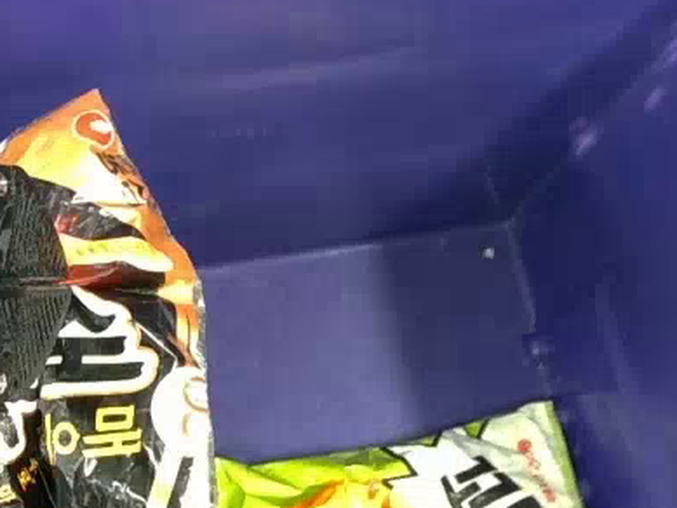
Estimate depth: the surface at (399, 303). Answer: Looks like 29.9 centimeters.
I'd like the distance from the camera to the surface at (317, 401). Answer: I'd say 27.8 centimeters.
Measure the straight-line distance from the surface at (529, 327) to the surface at (507, 293). Answer: I get 1.8 centimeters.
How far into the scene is the surface at (529, 327), counting from the camera? Answer: 30.7 centimeters, roughly.
Compute the norm of the vector from the surface at (230, 411) to the surface at (399, 303). Answer: Roughly 8.6 centimeters in a straight line.
what depth is the surface at (469, 381) at Answer: About 29.3 centimeters from the camera.
Estimate depth: the surface at (507, 293). Answer: 31.0 centimeters from the camera.
